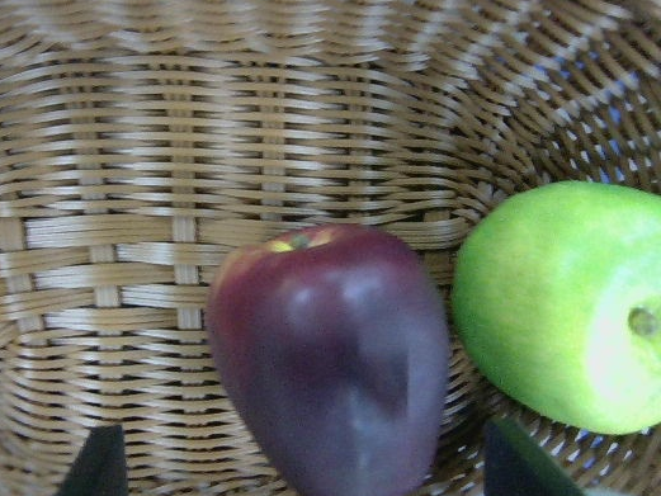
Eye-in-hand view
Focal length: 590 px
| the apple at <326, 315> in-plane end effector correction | Right 1 cm, up 3 cm. |
